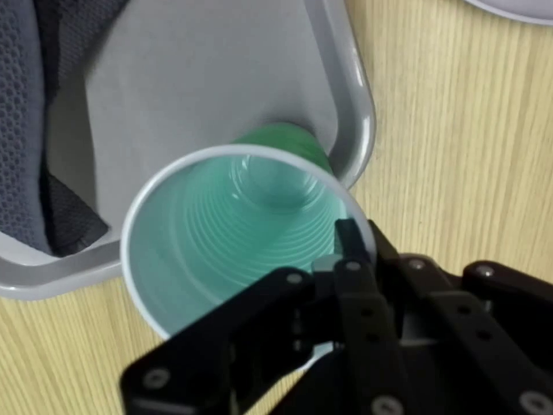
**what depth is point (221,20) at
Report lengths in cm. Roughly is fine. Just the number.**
24

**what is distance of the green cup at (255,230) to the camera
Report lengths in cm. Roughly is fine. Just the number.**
24

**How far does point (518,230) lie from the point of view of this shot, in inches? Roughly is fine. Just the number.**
11

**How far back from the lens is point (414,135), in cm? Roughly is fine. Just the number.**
26

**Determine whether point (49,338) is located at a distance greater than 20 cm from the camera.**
Yes

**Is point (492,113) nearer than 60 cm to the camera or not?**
Yes

